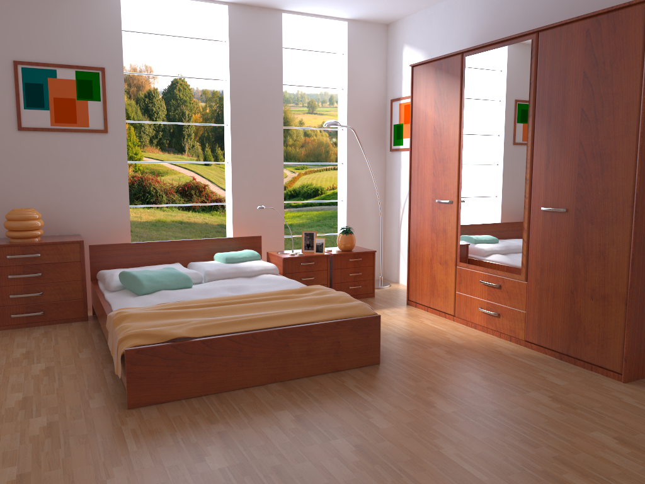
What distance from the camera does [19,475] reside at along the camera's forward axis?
6.87ft

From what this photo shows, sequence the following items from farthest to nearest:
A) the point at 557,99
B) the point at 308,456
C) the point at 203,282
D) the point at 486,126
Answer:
the point at 203,282 → the point at 486,126 → the point at 557,99 → the point at 308,456

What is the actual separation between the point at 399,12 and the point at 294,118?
2398mm

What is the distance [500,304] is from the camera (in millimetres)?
3809

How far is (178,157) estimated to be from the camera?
6875mm

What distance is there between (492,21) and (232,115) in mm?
2301

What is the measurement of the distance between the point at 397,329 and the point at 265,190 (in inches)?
77.1

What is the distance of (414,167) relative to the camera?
4.58 metres

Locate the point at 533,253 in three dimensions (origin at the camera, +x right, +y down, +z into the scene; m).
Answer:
(1.33, 0.07, 3.52)

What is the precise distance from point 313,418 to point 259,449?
0.37 meters

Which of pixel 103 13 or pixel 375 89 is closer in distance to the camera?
pixel 103 13

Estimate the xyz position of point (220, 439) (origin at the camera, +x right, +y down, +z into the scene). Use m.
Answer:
(-0.44, 0.84, 2.38)

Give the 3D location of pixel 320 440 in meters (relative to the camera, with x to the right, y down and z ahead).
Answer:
(-0.01, 0.84, 2.36)

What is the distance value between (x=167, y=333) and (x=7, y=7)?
9.89ft

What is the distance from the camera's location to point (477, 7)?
447 centimetres

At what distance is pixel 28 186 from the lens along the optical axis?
4336 mm

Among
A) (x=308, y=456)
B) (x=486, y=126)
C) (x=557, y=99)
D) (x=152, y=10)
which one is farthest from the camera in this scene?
(x=152, y=10)

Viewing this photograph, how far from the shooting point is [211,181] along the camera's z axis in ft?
23.2

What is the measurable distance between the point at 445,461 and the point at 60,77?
395cm

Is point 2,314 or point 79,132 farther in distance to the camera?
point 79,132

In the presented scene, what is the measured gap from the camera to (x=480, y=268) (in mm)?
3954

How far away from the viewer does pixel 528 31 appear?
3433 millimetres

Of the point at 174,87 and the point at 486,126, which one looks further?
the point at 174,87
